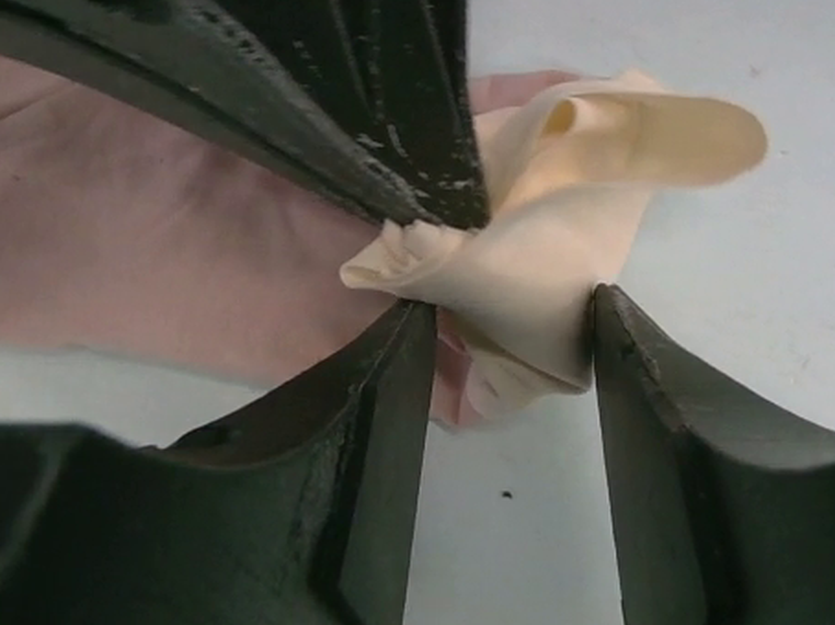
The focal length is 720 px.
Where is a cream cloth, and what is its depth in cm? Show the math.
Location: (576, 160)
Edge pixels: (460, 333), (676, 93)
Apparent span = √((676 − 460)² + (333 − 93)²) = 323 px
True span ≈ 6.7 cm
Distance = focal length × true span ÷ apparent span = 720 × 6.7 ÷ 323 = 14.9 cm
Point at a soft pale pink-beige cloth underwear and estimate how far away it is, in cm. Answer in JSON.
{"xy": [85, 225], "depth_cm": 17.6}
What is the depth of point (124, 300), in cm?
17.0
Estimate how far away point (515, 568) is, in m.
0.164
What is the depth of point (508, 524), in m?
0.166
